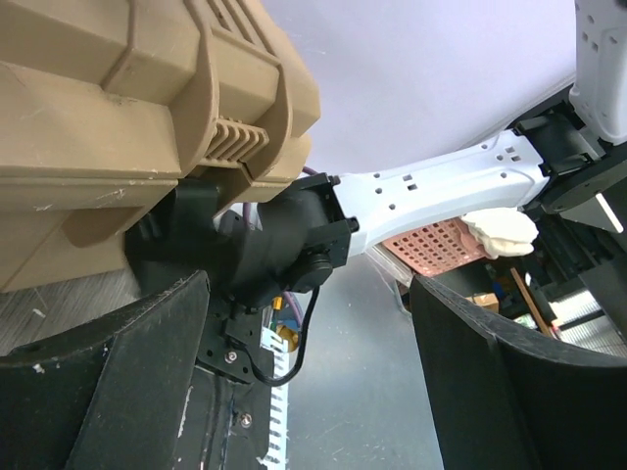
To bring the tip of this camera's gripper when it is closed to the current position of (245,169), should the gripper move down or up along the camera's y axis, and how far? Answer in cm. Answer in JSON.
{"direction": "up", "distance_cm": 5.2}

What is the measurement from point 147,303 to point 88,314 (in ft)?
0.688

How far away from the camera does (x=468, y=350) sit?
0.304 feet

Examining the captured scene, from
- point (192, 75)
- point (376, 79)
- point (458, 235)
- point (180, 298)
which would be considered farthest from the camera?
point (458, 235)

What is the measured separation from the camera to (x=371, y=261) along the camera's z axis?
2.397 feet

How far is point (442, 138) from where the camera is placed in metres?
0.644

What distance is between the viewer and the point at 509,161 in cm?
33.7

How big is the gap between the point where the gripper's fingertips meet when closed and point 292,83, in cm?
10.5

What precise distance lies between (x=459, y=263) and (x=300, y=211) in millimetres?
664

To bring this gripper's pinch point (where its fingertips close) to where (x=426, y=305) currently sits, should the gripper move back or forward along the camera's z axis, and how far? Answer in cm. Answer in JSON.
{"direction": "back", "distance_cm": 2.3}

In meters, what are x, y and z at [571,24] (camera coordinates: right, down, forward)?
(0.359, -0.296, 0.530)

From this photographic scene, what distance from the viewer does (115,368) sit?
0.078 metres

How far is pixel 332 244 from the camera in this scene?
0.310 meters

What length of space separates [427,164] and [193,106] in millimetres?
243

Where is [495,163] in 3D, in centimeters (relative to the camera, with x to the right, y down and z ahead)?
(16.0, -6.5, 33.7)

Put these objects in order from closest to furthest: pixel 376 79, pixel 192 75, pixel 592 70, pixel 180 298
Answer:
pixel 180 298, pixel 192 75, pixel 592 70, pixel 376 79

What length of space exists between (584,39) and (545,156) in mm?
110

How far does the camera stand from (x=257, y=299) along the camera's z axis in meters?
0.365

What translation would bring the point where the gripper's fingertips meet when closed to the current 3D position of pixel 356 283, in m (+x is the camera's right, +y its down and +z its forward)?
(0.072, 0.060, 0.485)

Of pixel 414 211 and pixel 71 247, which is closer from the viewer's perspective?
pixel 71 247

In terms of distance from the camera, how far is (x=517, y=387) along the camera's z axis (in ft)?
0.233

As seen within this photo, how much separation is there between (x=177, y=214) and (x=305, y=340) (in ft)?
0.663

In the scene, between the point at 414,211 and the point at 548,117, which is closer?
the point at 414,211

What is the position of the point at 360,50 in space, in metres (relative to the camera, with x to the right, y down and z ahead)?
(0.066, -0.265, 0.543)

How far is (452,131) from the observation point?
635 millimetres

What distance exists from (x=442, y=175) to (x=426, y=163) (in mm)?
19

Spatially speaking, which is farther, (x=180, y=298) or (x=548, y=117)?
(x=548, y=117)
